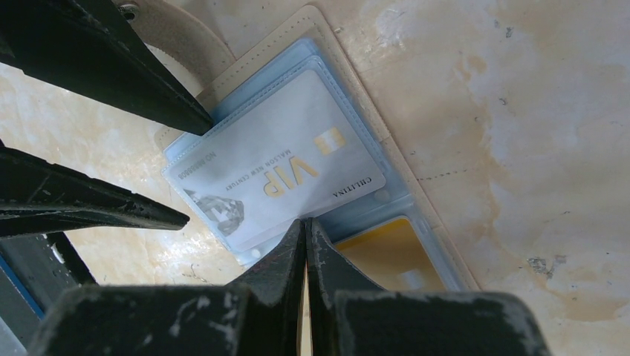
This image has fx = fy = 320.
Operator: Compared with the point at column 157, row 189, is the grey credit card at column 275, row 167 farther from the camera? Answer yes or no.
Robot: No.
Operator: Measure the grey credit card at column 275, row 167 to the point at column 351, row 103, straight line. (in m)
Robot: Estimated: 0.042m.
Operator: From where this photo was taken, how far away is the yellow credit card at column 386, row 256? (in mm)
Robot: Maybe 137mm.
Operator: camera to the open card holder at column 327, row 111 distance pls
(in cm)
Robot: About 12.4cm.
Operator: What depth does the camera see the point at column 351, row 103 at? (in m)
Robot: The depth is 0.122m.
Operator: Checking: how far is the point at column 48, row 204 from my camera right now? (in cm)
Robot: Estimated at 8.0cm.
